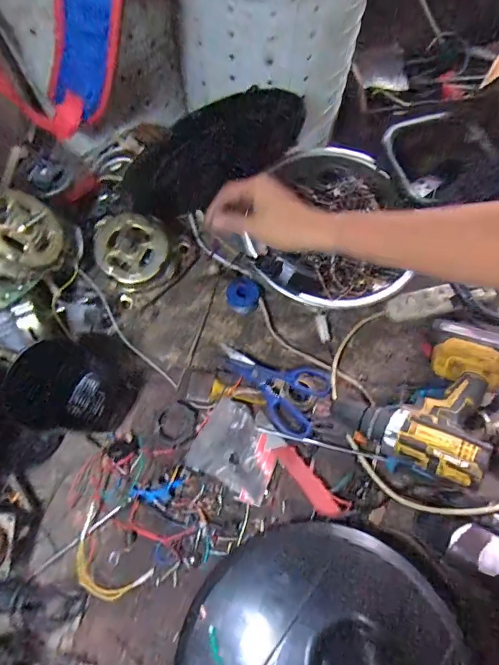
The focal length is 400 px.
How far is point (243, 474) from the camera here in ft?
1.776

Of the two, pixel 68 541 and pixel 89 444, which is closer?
pixel 68 541

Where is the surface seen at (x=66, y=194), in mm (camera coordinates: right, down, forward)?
(-326, -247, 708)

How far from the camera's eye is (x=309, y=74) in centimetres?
57.3

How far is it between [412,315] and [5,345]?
610 mm

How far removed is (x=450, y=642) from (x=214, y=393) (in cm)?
40.0

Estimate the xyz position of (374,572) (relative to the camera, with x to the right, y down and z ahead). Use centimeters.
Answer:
(14.9, 28.7, 47.4)

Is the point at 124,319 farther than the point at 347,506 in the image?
Yes

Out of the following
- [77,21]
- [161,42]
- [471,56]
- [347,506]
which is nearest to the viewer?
[77,21]

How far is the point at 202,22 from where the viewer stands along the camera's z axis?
530 mm

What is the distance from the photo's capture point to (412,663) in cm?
42.9

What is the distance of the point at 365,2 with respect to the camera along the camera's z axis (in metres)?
0.577

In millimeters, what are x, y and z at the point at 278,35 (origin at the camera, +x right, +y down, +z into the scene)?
(38, -386, 517)

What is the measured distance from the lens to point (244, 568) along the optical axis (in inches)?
19.81

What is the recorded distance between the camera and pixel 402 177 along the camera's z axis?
0.665 meters

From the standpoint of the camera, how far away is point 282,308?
67.5 cm

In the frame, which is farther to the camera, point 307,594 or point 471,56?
point 471,56

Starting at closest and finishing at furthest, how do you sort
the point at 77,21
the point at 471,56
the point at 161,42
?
the point at 77,21 → the point at 161,42 → the point at 471,56

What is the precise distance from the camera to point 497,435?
0.543 metres

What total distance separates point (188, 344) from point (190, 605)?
361mm

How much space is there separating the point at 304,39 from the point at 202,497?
2.073 ft

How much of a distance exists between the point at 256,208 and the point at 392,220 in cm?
13.5

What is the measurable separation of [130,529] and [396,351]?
47.3 cm
